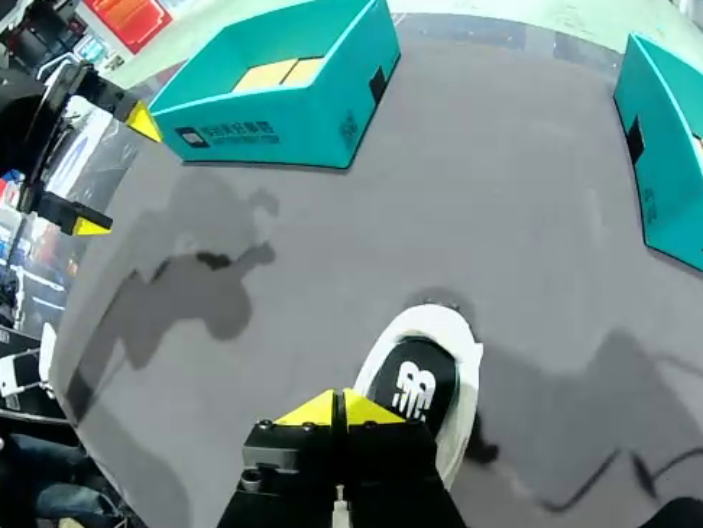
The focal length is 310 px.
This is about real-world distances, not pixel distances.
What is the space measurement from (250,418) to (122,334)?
309 millimetres

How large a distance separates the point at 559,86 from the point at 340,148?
383mm

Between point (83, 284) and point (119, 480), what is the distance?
1.511 ft

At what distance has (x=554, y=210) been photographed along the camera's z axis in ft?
0.96

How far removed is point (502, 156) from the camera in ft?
1.10

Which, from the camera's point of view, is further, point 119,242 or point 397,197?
point 119,242

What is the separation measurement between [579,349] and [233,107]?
472mm

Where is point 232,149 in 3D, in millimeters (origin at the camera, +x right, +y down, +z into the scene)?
(-183, -180, 429)

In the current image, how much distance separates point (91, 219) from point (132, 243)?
1.204 feet

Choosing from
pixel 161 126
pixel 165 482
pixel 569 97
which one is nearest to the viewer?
pixel 165 482

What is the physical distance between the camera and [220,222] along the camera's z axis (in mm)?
426

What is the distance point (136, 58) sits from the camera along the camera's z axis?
3.89 m

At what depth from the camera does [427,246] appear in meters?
0.32

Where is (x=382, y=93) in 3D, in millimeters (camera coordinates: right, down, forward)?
(51, -269, 430)

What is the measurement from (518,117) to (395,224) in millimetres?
247

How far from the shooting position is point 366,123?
403 mm

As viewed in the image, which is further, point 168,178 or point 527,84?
point 168,178

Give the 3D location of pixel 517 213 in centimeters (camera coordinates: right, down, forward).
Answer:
(18.5, -5.9, 30.6)

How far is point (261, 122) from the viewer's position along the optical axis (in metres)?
0.34

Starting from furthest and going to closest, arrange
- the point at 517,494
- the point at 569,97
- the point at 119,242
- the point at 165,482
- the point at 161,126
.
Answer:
the point at 119,242 → the point at 161,126 → the point at 569,97 → the point at 165,482 → the point at 517,494

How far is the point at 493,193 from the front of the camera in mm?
322

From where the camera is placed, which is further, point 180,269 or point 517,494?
point 180,269

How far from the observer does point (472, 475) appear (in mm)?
221
